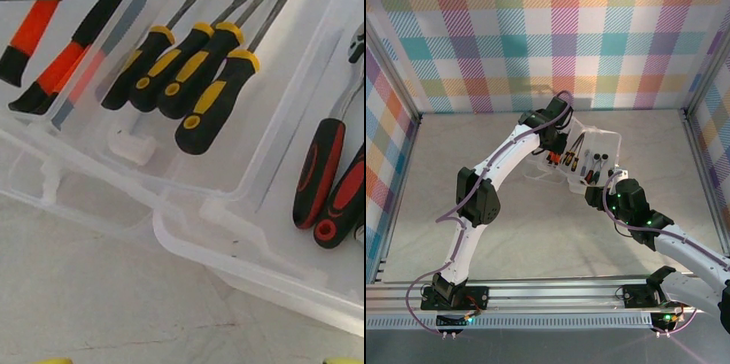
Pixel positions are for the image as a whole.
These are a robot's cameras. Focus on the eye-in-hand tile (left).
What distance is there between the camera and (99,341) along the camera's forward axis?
0.280 m

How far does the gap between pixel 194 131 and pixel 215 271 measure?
3.82 inches

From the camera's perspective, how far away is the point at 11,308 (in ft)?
1.077

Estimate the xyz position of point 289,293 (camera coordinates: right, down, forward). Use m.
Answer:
(0.042, 0.043, 0.171)

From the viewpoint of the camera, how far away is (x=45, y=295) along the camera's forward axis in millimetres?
320

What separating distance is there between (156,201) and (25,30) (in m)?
0.100

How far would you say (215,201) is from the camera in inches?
7.00

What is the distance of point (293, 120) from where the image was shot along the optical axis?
300mm

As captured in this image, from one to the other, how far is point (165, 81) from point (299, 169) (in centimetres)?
9.9

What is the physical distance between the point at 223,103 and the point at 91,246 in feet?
0.529

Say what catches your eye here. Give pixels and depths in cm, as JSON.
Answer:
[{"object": "box lid", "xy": [69, 180], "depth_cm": 37.4}]

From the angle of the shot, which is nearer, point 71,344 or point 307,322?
point 307,322

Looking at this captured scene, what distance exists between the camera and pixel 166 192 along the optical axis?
198 mm

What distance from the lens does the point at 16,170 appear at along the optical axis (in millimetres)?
416

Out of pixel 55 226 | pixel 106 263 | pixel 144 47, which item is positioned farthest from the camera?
pixel 55 226

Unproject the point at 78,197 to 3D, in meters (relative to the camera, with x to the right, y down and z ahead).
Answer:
(-0.082, 0.012, 0.358)

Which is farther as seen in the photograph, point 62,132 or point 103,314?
point 103,314

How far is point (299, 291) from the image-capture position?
0.555 feet
